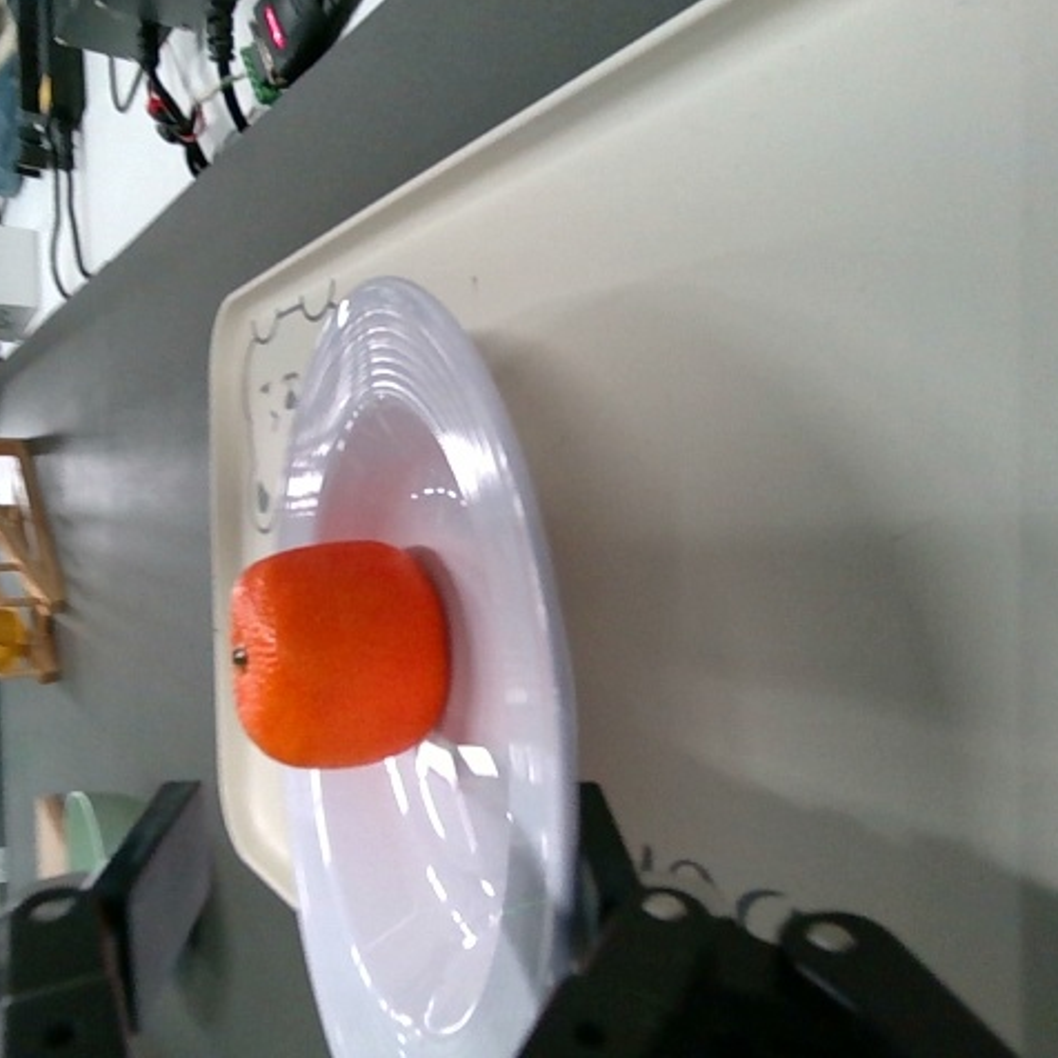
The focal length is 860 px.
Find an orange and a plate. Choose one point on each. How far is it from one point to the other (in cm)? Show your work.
Orange: pixel (341, 656), depth: about 21.5 cm
Plate: pixel (467, 883), depth: about 22.5 cm
Gap across the image: about 6.9 cm
Depth gap = 22.5 - 21.5 = 1.0 cm
Total distance = sqrt(gap across the image^2 + depth gap^2) = sqrt(6.9^2 + 1.0^2) = 7.0 cm
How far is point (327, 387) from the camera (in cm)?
26.1
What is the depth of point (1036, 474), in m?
0.135
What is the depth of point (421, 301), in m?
0.199
